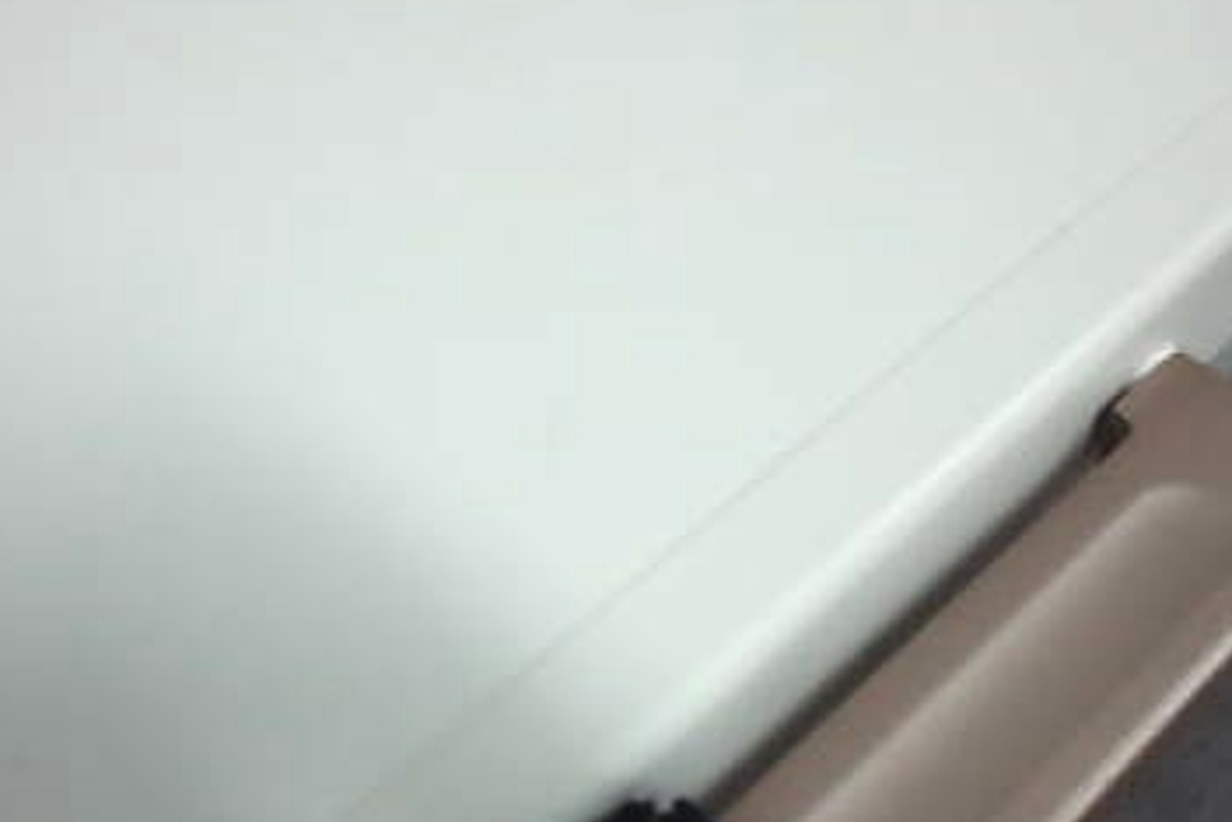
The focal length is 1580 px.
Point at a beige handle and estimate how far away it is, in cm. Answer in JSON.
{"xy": [1051, 659], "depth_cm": 15.0}
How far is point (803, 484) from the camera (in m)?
0.146
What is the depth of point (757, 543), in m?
0.142
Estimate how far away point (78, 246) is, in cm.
16.7
